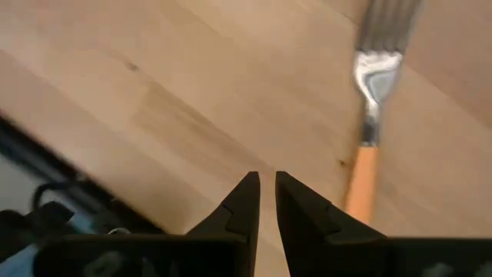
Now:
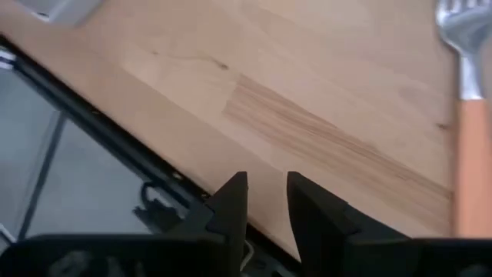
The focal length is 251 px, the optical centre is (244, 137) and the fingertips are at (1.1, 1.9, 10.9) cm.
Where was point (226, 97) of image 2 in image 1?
[136, 102]
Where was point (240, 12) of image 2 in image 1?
[157, 6]
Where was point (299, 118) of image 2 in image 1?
[211, 135]
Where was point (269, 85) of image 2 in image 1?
[184, 96]
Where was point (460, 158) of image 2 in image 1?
[351, 192]
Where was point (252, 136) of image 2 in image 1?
[162, 147]
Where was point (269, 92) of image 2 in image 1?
[183, 104]
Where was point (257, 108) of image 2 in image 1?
[170, 119]
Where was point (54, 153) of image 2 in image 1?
out of view
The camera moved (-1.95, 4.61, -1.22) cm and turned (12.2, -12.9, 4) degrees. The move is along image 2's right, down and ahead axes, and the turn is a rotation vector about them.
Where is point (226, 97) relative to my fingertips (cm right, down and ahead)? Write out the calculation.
Match in image 1: (136, 102)
Lens distortion: small
With the camera's turn undone = (136, 102) rotated by (-12.2, 12.9, -4) degrees = (198, 162)
Disparity in y = 162 - 97 = 65 px
Pixels from centre = 162 - 137 = 25 px
Depth = (focal length * move down - pixels from centre * move ahead) / disparity = (251 * 4.61 - 25 * (-1.22)) / 65 = (1157.11 - (-30.5)) / 65 = 1187.61 / 65 = 18.3 cm
Right of the camera = (x - centre x) * depth / focal length = (226 - 244) * 18.3 / 251 = -1.3 cm
Down from the camera = (y - centre y) * depth / focal length = (97 - 137) * 18.3 / 251 = -2.9 cm
From the fingertips = (right, down, depth) - fingertips = (-1.3, -2.9, 18.3) - (1.1, 1.9, 10.9) = (-2.4, -4.8, 7.4) cm
Is that point where the fingertips would close? no
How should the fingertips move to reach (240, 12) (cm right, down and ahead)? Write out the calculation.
Match in image 1: (157, 6)
Lens distortion: small
With the camera's turn undone = (157, 6) rotated by (-12.2, 12.9, -4) degrees = (215, 76)
Disparity in y = 76 - 12 = 64 px
Pixels from centre = 76 - 137 = -61 px
Depth = (focal length * move down - pixels from centre * move ahead) / disparity = (251 * 4.61 - (-61) * (-1.22)) / 64 = (1157.11 - 74.42) / 64 = 1082.69 / 64 = 16.9 cm
Right of the camera = (x - centre x) * depth / focal length = (240 - 244) * 16.9 / 251 = -0.3 cm
Down from the camera = (y - centre y) * depth / focal length = (12 - 137) * 16.9 / 251 = -8.4 cm
From the fingertips = (right, down, depth) - fingertips = (-0.3, -8.4, 16.9) - (1.1, 1.9, 10.9) = (-1.4, -10.3, 6.0) cm
Is that point where the fingertips would close? no
